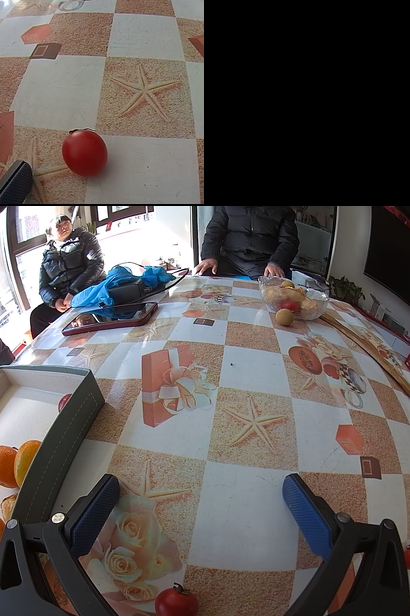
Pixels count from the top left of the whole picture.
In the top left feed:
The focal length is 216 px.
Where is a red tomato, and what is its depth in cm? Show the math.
Location: (84, 154)
Edge pixels: (82, 129), (86, 177)
Apparent size = sqrt((86 - 82)**2 + (177 - 129)**2) = 48 px
Real size ~ 2.4 cm
Distance = focal length * real size / apparent size = 216 * 2.4 / 48 = 10.8 cm
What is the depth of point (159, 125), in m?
0.13
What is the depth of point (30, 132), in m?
0.13
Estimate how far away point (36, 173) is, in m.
0.11
